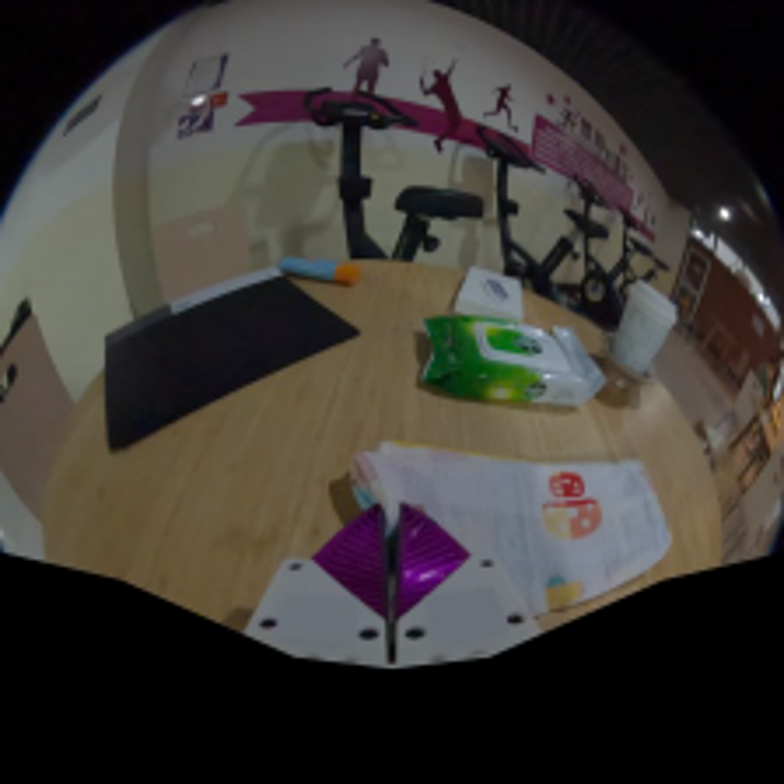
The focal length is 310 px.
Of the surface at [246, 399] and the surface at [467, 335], the surface at [467, 335] is higher.
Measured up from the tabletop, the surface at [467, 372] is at 2.6 cm.
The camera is 20.3 cm above the tabletop.
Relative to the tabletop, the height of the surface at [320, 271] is 1.8 cm.
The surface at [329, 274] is 1.6 cm above the tabletop.
